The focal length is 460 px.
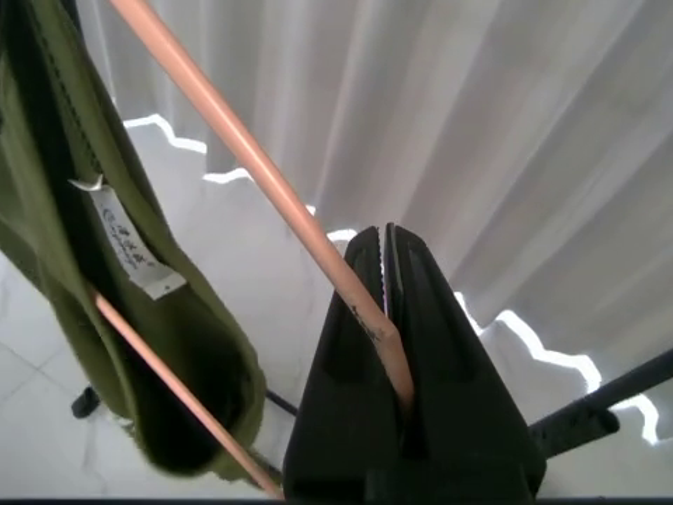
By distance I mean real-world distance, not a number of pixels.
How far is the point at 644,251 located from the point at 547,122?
377 millimetres

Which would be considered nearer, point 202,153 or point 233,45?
point 233,45

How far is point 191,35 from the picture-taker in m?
1.22

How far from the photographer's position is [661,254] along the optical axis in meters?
0.97

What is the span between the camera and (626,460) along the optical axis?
123.2cm

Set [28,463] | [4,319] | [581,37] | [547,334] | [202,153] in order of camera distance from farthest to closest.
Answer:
[202,153] → [547,334] → [4,319] → [28,463] → [581,37]

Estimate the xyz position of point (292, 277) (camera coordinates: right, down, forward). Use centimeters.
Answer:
(-13.0, 7.3, 136.4)

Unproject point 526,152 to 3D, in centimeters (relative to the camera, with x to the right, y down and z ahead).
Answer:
(41.4, -21.8, 97.1)

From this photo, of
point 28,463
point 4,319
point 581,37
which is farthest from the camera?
point 4,319

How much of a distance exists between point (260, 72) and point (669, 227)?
41.48 inches

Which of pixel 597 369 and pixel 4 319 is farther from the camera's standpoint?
pixel 597 369

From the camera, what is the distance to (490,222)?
1.13 m

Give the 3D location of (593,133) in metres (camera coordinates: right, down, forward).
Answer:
(0.513, -0.236, 0.880)

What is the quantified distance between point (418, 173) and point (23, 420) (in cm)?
108.6

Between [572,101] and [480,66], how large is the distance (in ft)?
0.64

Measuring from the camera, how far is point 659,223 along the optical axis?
93.4cm

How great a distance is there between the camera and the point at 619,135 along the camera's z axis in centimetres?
85.9

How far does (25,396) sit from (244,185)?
2.774ft

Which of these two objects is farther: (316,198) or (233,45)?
(316,198)

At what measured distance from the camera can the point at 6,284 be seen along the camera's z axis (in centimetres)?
117.7

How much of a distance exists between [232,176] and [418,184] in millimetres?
681

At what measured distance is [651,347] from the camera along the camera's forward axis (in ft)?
3.78

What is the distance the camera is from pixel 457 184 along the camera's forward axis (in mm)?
1128
